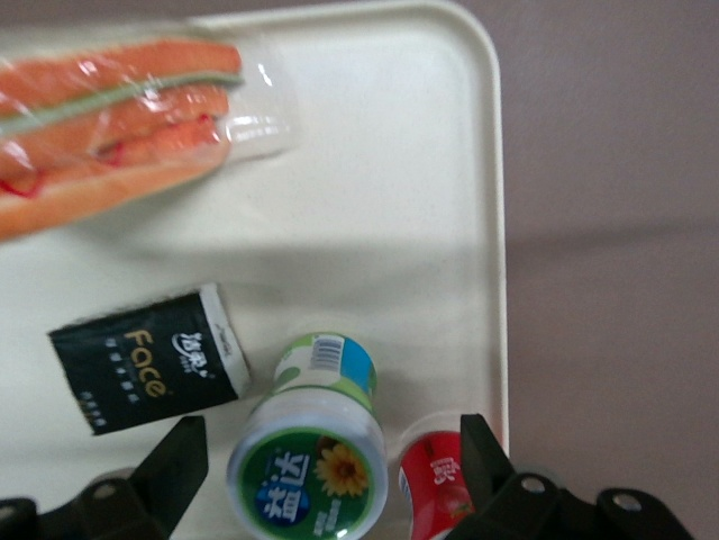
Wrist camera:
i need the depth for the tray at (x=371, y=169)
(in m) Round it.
The tray at (x=371, y=169) lies at roughly 0.20 m from the camera.
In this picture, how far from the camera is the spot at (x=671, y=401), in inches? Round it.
The spot at (x=671, y=401) appears at a camera distance of 9 in.
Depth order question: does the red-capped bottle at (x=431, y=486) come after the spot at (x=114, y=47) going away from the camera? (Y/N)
Y
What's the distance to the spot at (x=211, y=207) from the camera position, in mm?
Measured from the camera, the spot at (x=211, y=207) is 206 mm away.
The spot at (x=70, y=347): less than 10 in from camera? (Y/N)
Y
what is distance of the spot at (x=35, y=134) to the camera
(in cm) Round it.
The distance between the lens and the spot at (x=35, y=134) is 11 cm.
